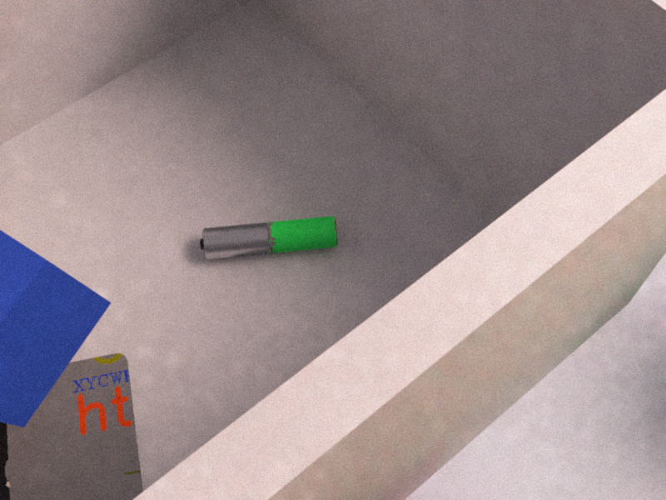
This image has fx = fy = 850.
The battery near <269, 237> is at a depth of 0.279 m.
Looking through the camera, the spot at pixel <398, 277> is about 0.283 m away.
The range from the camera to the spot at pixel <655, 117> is 0.170 m.
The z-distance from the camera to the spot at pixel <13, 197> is 0.297 m.
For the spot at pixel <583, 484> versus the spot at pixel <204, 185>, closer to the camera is the spot at pixel <583, 484>.
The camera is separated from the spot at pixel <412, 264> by 0.286 m.
